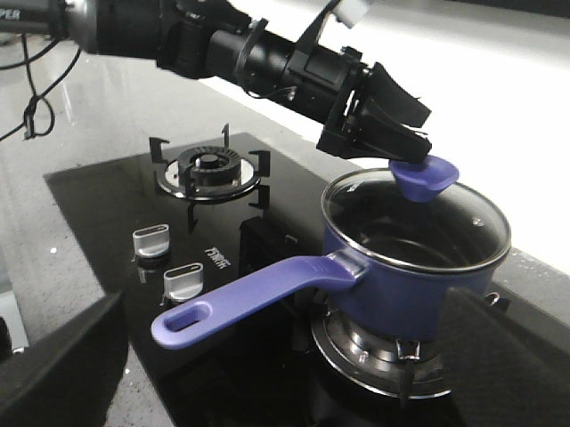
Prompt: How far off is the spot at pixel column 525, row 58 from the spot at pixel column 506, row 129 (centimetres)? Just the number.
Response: 9.1

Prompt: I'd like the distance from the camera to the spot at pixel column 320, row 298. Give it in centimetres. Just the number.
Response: 49.2

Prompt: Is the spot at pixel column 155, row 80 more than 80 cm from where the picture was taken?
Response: yep

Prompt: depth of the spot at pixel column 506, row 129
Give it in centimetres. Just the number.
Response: 57.4

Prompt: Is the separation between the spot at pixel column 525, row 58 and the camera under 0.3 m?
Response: nope

